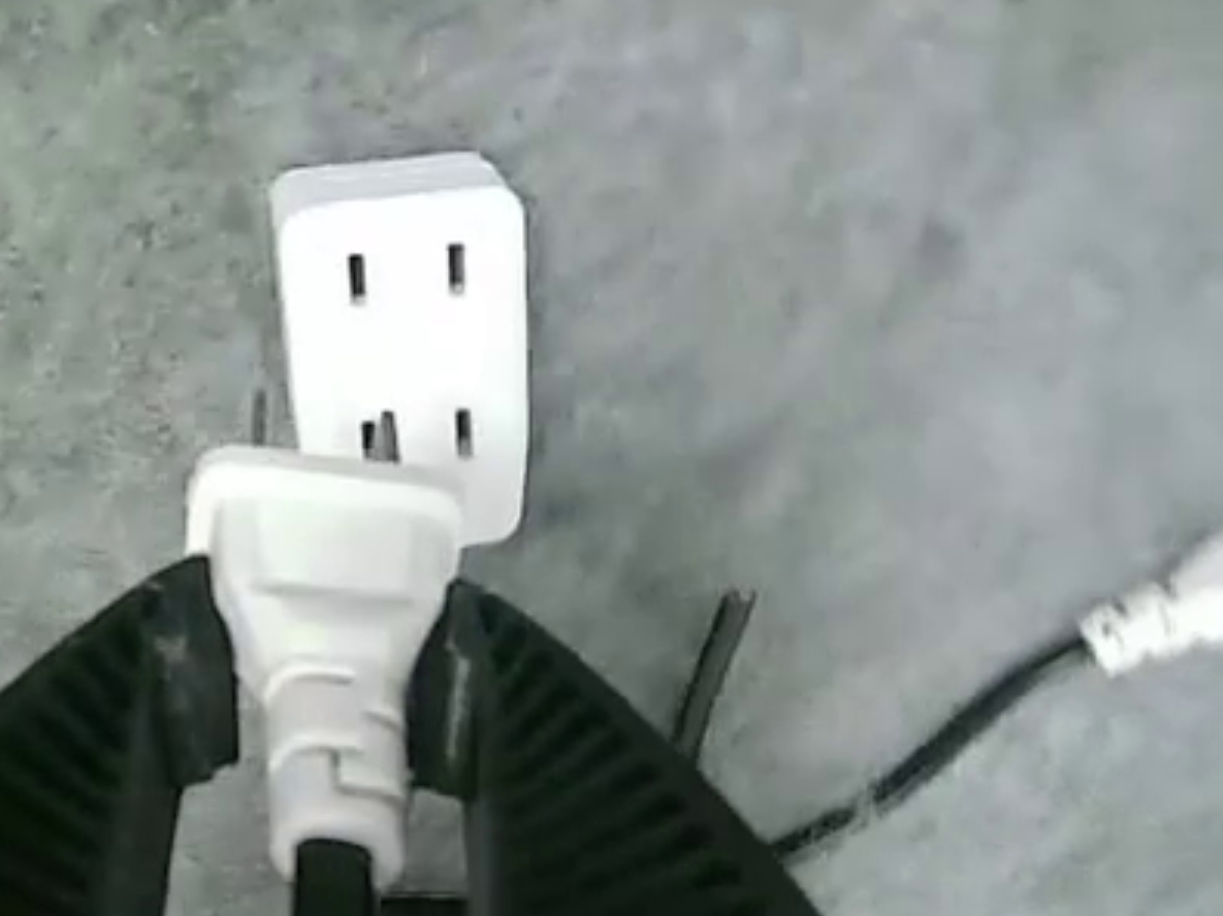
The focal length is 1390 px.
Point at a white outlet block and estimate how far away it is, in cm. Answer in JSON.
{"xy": [397, 307], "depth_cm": 16.8}
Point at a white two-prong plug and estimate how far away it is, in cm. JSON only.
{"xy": [320, 574], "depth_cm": 13.1}
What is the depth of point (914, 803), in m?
0.236
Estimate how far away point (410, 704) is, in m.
0.125
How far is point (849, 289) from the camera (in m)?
0.199
